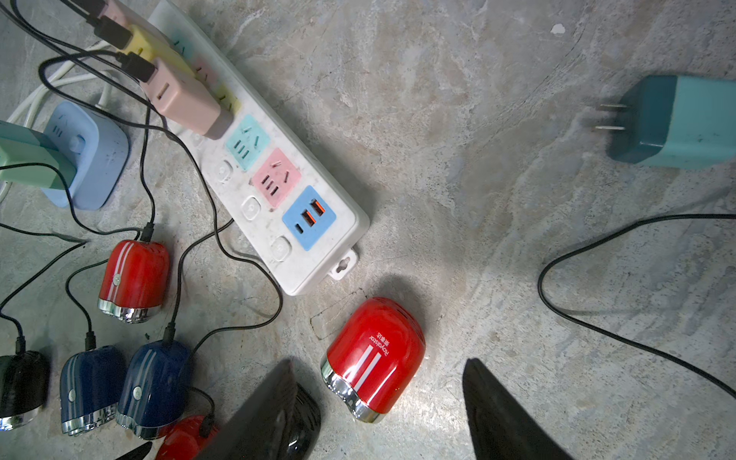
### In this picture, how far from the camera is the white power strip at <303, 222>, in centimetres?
19.1 centimetres.

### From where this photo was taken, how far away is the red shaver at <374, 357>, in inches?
6.6 inches.

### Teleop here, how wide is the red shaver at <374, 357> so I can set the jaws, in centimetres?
5.4 centimetres.

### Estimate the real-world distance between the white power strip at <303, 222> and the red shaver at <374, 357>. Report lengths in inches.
3.9 inches.

